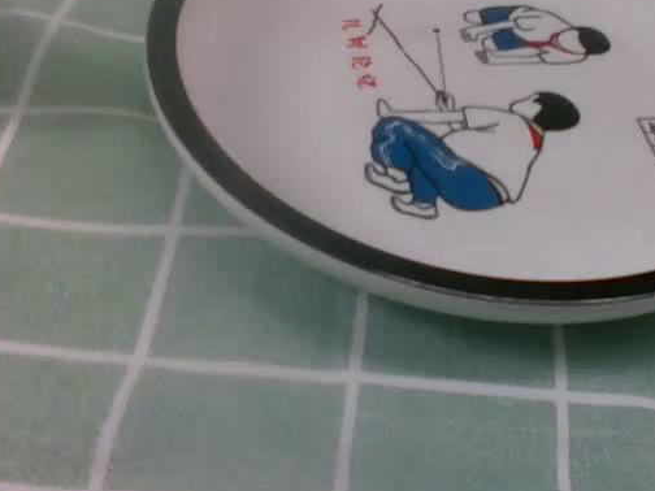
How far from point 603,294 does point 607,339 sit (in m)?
0.023

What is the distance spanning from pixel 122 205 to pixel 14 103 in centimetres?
5.0

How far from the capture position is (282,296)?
0.292 meters

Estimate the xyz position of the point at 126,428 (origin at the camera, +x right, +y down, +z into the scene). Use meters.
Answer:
(-0.042, 0.039, 0.264)

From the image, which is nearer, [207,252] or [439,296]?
[439,296]

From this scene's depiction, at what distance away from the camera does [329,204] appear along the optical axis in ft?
1.012

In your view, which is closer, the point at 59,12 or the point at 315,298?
the point at 315,298

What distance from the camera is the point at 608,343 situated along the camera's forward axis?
287mm

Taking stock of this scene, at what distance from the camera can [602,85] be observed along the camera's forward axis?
35.3cm

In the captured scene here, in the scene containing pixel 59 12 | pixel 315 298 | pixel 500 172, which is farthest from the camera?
pixel 59 12

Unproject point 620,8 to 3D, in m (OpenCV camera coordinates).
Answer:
(0.096, -0.079, 0.379)

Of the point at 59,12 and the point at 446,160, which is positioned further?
the point at 59,12

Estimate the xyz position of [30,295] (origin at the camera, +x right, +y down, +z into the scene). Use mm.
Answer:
(-67, 11, 289)

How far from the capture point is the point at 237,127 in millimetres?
320

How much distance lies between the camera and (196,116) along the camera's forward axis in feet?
1.005

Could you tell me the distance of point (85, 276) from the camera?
294 mm

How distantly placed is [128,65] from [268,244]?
0.265ft

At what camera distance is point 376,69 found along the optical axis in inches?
13.78

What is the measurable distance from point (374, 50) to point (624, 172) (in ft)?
0.280

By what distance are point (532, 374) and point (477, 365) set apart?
13mm

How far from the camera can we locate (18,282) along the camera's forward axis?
291 millimetres

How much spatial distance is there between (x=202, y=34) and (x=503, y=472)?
0.504 ft

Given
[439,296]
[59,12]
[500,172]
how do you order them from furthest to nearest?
[59,12]
[500,172]
[439,296]
